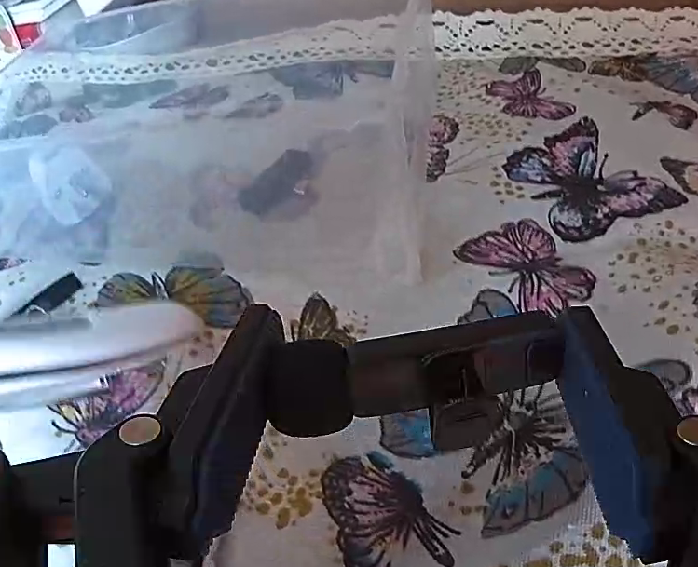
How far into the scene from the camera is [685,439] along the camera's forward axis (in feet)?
0.235

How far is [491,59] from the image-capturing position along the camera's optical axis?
33.0cm

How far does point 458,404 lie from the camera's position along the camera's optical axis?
10.9 centimetres

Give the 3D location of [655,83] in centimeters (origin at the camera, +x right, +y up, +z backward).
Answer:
(17.6, 11.1, -28.3)

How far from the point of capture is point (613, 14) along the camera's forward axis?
0.998ft

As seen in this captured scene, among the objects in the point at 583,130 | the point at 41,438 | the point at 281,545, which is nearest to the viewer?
the point at 281,545

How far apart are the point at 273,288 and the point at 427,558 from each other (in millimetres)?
122

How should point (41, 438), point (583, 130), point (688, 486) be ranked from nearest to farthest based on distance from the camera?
point (688, 486)
point (41, 438)
point (583, 130)

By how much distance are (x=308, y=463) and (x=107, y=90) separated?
0.331 metres

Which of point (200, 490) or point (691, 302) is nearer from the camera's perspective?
point (200, 490)

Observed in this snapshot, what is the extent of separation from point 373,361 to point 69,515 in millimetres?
62

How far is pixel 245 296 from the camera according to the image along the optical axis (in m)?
0.230

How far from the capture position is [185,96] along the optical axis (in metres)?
0.366

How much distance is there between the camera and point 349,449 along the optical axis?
0.177 m

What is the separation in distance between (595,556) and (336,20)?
335 mm

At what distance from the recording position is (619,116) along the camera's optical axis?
0.851ft

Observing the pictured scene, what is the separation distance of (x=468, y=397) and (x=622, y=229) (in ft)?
0.469

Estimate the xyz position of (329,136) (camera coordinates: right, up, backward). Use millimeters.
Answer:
(-7, 46, -178)

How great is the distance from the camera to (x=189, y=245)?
9.30 inches

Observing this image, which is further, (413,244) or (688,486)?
(413,244)

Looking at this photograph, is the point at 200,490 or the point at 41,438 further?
the point at 41,438

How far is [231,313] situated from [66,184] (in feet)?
0.291

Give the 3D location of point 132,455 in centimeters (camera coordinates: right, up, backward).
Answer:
(-3.1, -2.6, -7.7)
